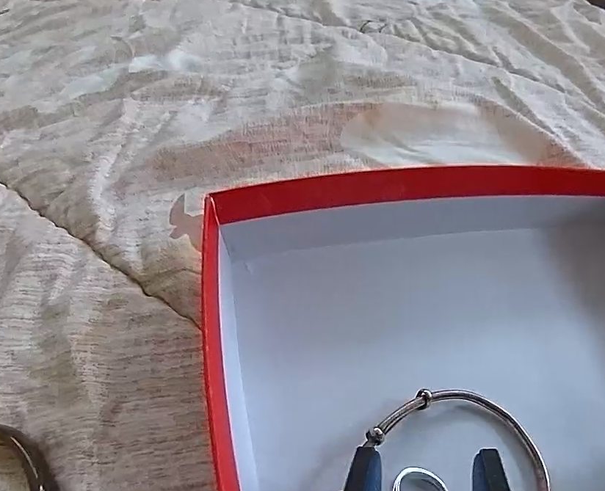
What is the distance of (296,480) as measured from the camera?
12.9 centimetres

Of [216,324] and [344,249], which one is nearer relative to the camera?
[216,324]

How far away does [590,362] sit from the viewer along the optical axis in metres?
0.150

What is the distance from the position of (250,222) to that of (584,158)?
19.6 cm

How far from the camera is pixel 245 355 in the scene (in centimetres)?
16.1

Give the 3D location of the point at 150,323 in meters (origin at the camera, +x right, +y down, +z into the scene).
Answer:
(-0.061, 0.027, 0.170)

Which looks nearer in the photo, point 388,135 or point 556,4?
point 388,135

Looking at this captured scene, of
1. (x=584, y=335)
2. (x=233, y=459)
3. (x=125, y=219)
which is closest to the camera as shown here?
(x=233, y=459)

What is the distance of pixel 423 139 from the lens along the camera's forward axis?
0.789ft

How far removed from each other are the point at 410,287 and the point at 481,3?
434mm

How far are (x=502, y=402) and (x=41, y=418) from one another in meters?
0.175

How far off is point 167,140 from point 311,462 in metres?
0.189

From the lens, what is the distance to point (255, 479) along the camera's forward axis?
12.8cm

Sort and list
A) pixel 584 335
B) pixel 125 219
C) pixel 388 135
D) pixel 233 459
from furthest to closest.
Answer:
pixel 388 135, pixel 125 219, pixel 584 335, pixel 233 459

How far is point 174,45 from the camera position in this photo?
0.359m

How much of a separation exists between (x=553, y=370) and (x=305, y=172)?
14.8 centimetres

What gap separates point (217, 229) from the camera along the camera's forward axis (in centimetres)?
16.6

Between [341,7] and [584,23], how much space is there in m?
0.265

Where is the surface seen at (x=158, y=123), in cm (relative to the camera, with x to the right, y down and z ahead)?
(-9.1, -7.7, 26.3)

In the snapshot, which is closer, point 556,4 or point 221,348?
point 221,348

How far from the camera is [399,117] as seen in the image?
0.242m

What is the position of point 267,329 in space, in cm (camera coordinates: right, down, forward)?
(-1.3, 3.1, 16.7)

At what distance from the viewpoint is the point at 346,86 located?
0.266 metres
